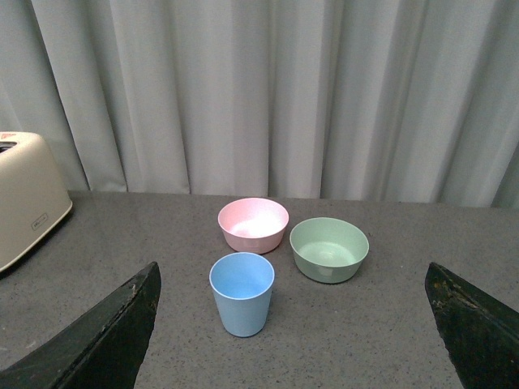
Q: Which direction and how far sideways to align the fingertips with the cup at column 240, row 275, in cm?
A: 3.5 centimetres to the left, approximately.
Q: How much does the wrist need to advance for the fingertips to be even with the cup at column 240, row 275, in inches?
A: 9.6 inches or so.
